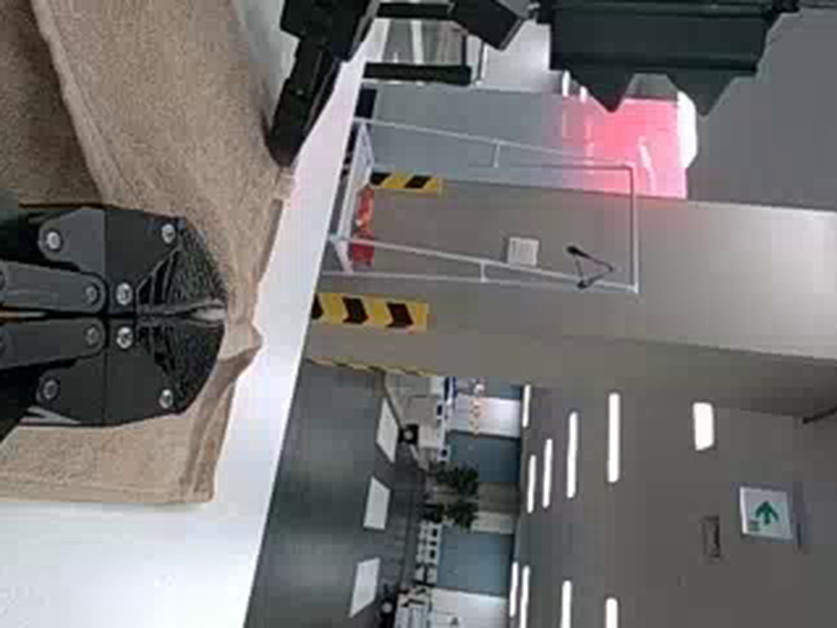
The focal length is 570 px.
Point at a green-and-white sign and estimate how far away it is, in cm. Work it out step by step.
Location: (765, 503)
Edges: (741, 514), (791, 514)
Size in the image = 791 - 741 = 50 px
Real size ≈ 24.0 cm
Distance from the camera = focal length * real size / size in the image = 570 * 24.0 / 50 = 273.6 cm
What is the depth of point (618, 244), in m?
2.358
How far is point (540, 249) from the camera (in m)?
2.376
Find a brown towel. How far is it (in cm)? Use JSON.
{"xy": [158, 85], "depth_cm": 30.3}
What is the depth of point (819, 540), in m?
2.611
